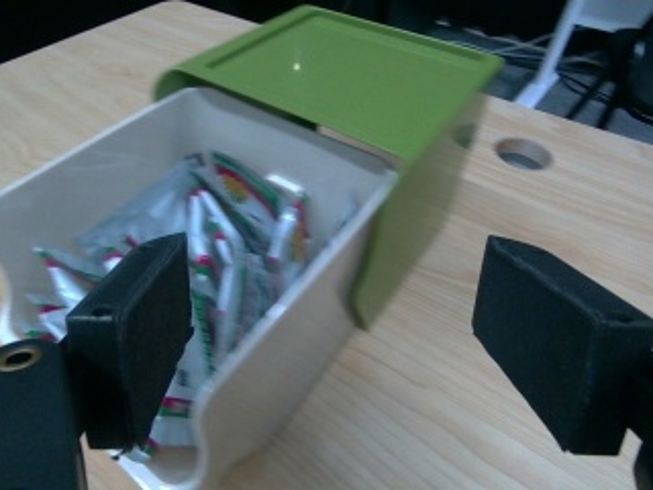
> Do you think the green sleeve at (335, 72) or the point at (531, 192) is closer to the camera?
That's the green sleeve at (335, 72).
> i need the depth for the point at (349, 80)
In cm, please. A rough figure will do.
Looks like 23 centimetres.
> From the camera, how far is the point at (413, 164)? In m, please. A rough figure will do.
Depth: 0.19 metres.
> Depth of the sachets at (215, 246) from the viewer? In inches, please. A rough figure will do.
Roughly 9 inches from the viewpoint.
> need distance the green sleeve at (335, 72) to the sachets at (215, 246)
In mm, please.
It's about 114 millimetres.
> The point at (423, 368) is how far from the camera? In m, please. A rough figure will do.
Somewhere near 0.26 metres.
